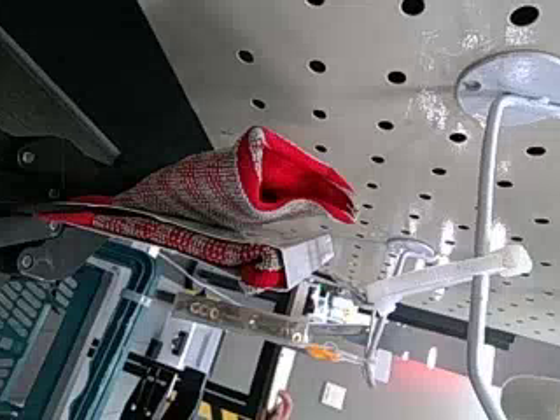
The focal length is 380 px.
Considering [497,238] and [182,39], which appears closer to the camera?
[182,39]

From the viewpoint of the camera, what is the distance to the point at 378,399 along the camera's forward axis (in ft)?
8.406

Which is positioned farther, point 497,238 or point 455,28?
point 497,238

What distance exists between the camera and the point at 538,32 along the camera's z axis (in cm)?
10.8

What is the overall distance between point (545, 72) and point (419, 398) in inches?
113.41

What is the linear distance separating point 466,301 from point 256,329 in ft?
0.807

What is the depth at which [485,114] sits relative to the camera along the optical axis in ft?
0.453

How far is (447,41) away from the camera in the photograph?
0.392ft

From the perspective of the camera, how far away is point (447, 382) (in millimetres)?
2540

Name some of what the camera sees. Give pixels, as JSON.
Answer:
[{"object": "red gloves", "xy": [249, 188]}]

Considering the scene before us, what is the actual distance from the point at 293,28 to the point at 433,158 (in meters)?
0.091

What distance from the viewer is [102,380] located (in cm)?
18.8

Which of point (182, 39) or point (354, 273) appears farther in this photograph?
point (354, 273)

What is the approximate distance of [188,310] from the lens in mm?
286

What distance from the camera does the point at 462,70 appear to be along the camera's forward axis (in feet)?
0.420

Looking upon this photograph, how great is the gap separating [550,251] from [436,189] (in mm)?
93

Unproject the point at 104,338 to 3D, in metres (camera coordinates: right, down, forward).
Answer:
(-0.092, 0.067, 0.195)

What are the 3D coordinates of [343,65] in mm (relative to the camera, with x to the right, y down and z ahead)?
(24, -54, 141)
